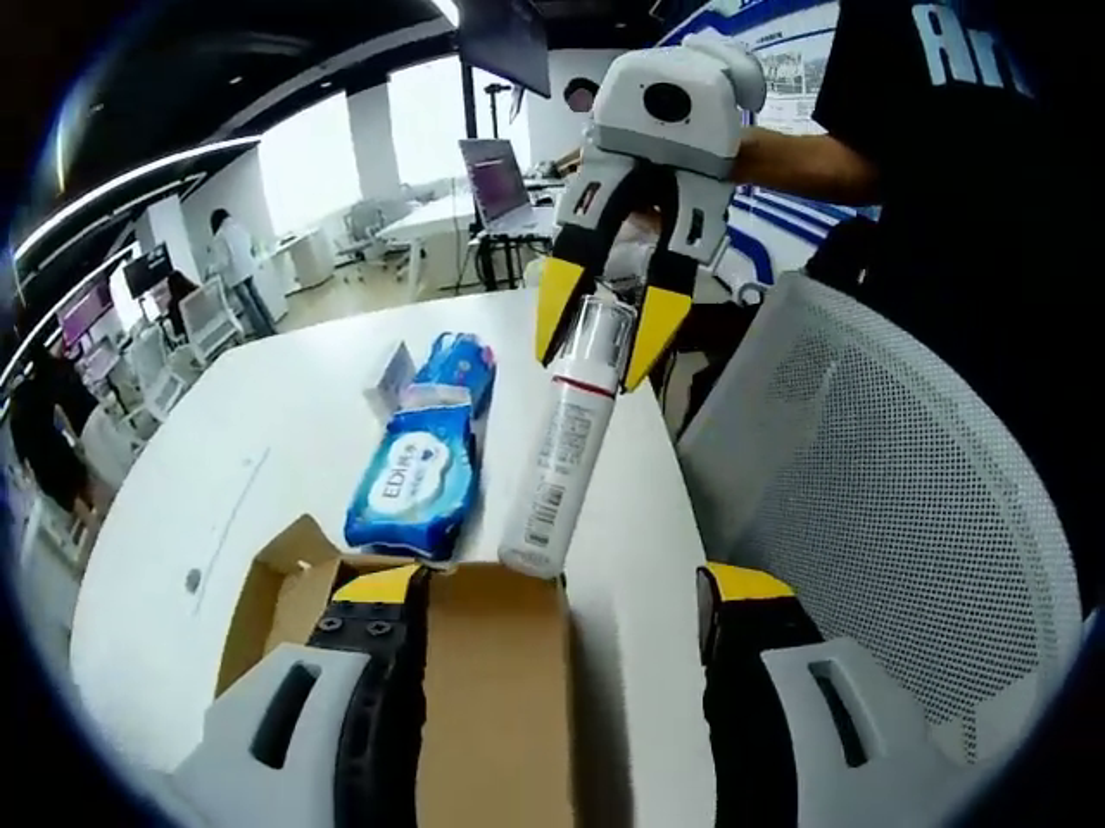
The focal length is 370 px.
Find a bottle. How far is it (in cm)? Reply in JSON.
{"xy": [589, 366], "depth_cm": 14.5}
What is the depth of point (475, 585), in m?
0.22
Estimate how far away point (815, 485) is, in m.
0.22
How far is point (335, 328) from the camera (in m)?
0.71
